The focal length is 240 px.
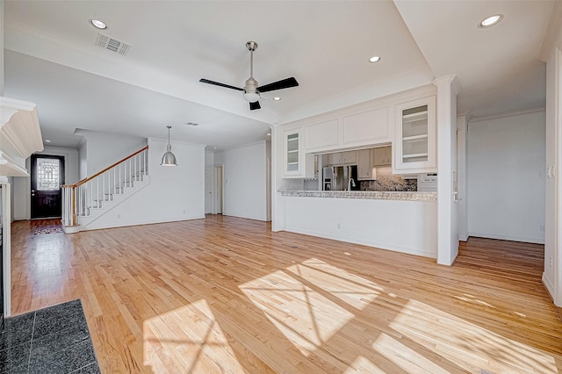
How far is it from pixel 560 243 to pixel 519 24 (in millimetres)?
2023

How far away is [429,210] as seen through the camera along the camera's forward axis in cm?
376

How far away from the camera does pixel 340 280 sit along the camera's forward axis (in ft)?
9.32

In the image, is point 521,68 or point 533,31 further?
point 521,68

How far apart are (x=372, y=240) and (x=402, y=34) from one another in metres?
3.17

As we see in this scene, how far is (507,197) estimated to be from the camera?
487 cm

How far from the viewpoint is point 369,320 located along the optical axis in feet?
6.56

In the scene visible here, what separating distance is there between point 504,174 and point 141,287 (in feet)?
21.7

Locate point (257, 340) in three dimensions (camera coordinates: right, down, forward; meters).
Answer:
(-0.17, 1.12, 1.77)

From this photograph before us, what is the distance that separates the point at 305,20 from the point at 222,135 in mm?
4946

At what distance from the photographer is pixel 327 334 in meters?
1.83

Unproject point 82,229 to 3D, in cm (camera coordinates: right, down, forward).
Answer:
(-502, 108, 613)

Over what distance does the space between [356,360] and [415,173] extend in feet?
9.97

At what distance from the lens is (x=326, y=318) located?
80.5 inches

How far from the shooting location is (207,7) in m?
2.27

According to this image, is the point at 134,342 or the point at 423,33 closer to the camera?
the point at 134,342

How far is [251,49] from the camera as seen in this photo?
2.86 meters

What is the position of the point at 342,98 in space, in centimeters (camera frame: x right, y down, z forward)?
(113, -161, 441)

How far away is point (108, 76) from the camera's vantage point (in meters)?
3.16

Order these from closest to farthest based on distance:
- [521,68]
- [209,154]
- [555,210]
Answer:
[555,210] → [521,68] → [209,154]

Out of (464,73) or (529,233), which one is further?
(529,233)

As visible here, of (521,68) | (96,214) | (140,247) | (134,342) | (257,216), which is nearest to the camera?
(134,342)

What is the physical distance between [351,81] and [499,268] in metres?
3.37
